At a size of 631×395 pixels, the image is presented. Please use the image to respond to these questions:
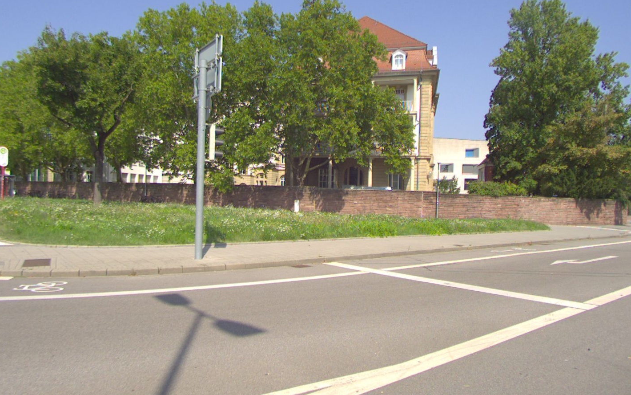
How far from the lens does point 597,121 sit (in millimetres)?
40122

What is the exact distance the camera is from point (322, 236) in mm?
16044

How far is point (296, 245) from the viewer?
547 inches

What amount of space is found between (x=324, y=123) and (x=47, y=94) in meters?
19.5

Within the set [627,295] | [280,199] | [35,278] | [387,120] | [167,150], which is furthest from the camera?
[167,150]

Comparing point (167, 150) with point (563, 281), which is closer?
point (563, 281)

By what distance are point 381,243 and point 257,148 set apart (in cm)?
2419

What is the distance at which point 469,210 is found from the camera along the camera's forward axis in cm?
3774

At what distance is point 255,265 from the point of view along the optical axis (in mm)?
10412

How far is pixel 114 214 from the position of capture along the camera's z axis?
1750 cm

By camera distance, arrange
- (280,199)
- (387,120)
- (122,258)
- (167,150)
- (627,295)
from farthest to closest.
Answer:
(167,150) > (280,199) > (387,120) > (122,258) > (627,295)

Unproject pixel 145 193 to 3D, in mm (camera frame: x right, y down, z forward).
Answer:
(-17956, -401, 45316)

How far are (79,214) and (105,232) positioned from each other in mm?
5383

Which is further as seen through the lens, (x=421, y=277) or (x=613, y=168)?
(x=613, y=168)

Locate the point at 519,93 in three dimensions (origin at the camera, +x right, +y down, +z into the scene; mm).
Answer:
(22606, -11134, 51338)

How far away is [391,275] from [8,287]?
23.8ft

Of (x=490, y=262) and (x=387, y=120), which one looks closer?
(x=490, y=262)

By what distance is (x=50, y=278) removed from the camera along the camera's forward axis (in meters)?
7.75

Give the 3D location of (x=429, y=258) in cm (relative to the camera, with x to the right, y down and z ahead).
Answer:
(332, 171, 1329)

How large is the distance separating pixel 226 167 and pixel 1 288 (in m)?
36.3

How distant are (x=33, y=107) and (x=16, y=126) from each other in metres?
12.3

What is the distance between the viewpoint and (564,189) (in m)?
40.2

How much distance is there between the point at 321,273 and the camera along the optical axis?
31.7 feet
